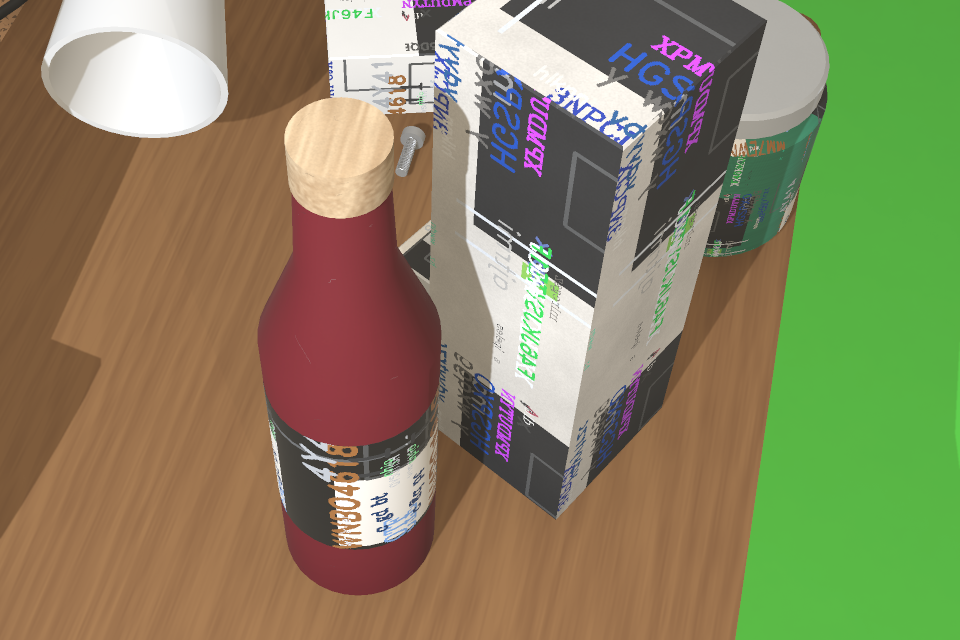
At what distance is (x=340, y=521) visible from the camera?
20.30 inches

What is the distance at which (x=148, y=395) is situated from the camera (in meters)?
0.615

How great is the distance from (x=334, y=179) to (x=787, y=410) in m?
1.157

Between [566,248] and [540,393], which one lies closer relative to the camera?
[566,248]

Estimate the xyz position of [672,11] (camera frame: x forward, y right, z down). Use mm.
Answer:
(440, 59, -94)

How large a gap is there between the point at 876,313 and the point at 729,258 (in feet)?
3.082

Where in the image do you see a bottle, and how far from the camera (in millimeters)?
(350, 361), 443 millimeters

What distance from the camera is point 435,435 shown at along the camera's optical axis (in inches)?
20.10

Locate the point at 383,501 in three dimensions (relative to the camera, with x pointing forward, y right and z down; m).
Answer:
(0.507, -0.034, 0.064)

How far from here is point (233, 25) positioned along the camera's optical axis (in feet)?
2.454

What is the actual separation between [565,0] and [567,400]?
14.9cm

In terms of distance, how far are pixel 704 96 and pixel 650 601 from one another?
0.735 feet

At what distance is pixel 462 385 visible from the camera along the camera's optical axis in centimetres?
56.9

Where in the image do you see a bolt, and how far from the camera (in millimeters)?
(410, 144), 694 millimeters

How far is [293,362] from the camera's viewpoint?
44.9cm

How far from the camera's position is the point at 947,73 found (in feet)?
5.831

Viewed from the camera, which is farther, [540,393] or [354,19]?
[354,19]

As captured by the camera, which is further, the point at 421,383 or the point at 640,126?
the point at 421,383

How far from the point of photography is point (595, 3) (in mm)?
440
